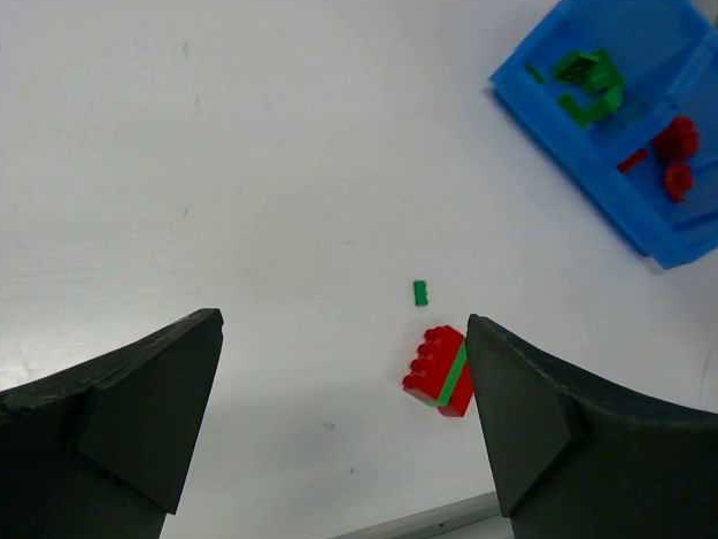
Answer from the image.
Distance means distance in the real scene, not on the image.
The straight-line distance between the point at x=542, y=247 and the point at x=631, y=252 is 0.136 m.
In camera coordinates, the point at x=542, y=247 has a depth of 0.496 m.
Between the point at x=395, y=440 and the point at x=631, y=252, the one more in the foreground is the point at x=395, y=440.
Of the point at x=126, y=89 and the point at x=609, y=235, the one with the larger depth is the point at x=609, y=235.
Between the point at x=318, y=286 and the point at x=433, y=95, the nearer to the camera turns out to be the point at x=318, y=286.
